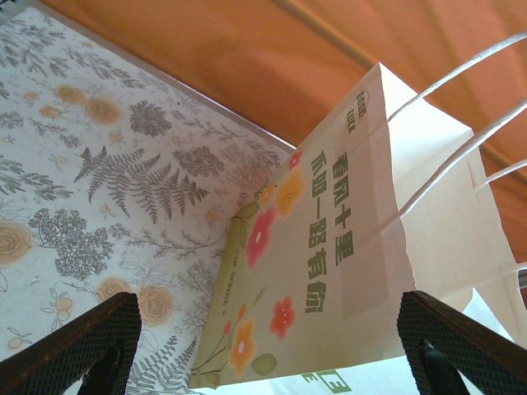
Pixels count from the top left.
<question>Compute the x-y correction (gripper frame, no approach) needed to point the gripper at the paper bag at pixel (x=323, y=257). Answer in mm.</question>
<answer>Right 36 mm, down 55 mm</answer>
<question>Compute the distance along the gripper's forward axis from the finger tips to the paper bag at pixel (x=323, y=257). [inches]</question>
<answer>3.9 in</answer>
